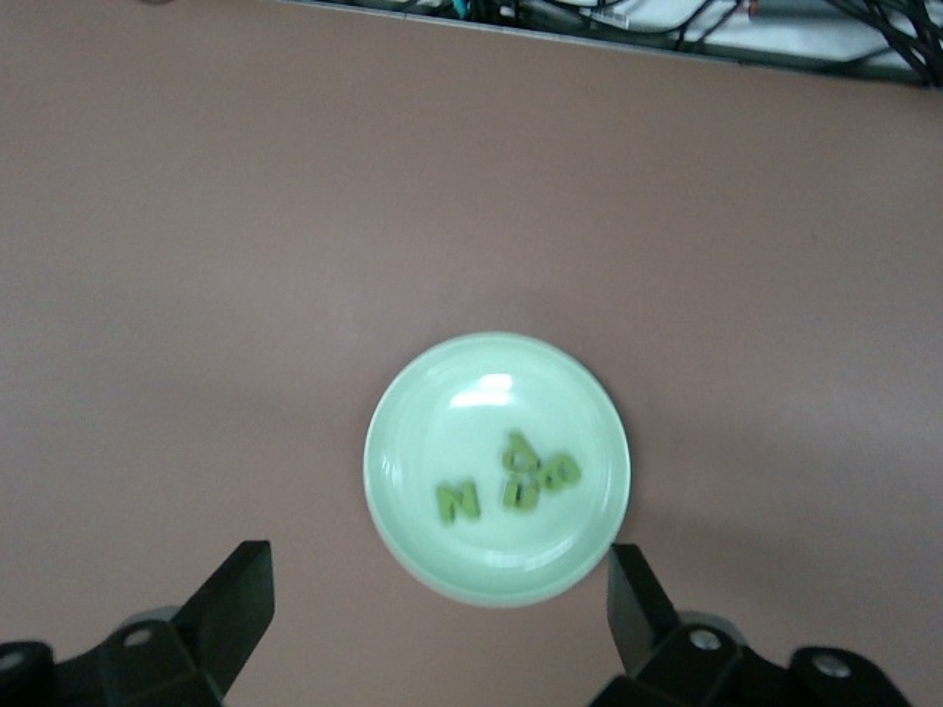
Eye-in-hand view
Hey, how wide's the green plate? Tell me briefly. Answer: My estimate is 19.8 centimeters.
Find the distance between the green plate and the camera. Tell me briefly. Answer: 45.0 centimeters.
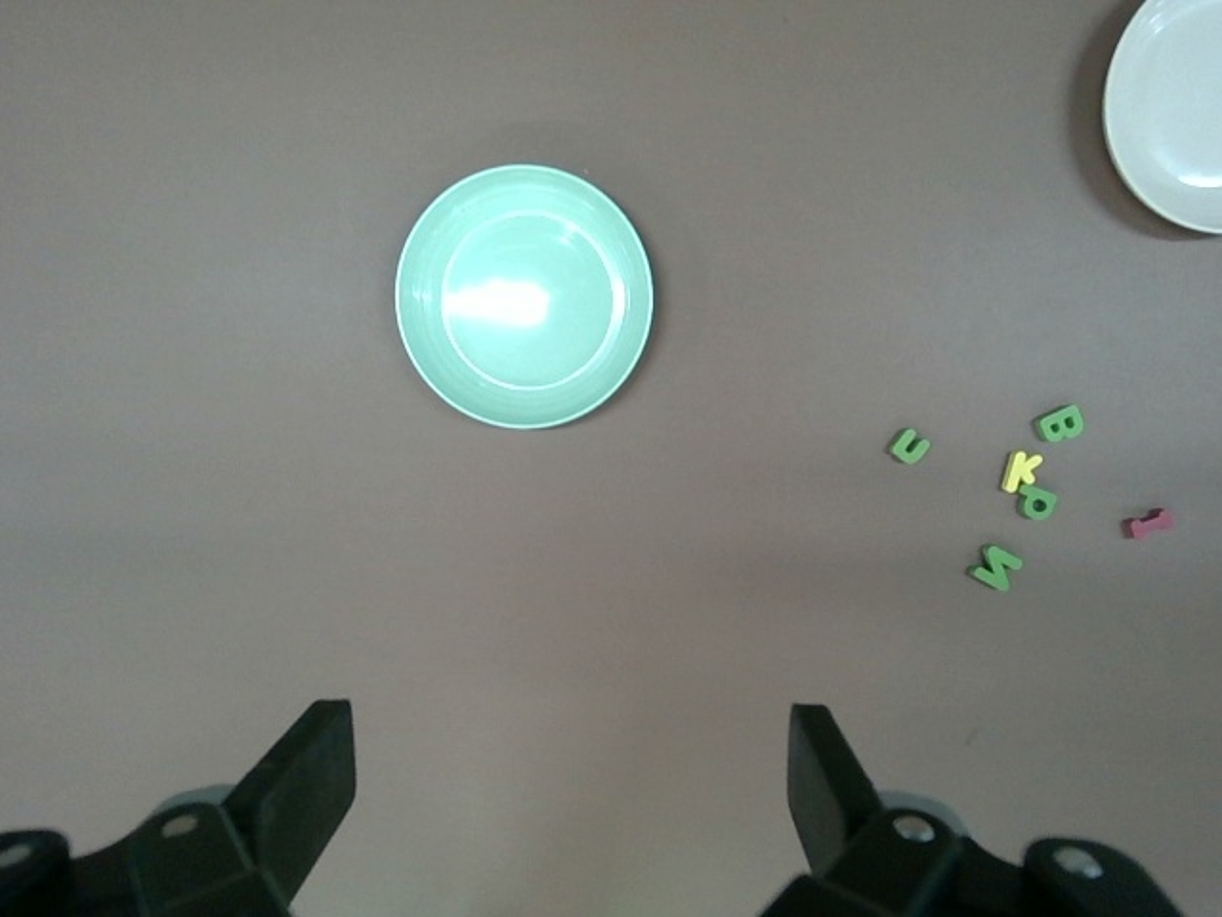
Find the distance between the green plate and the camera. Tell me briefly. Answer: 58.8 centimeters.
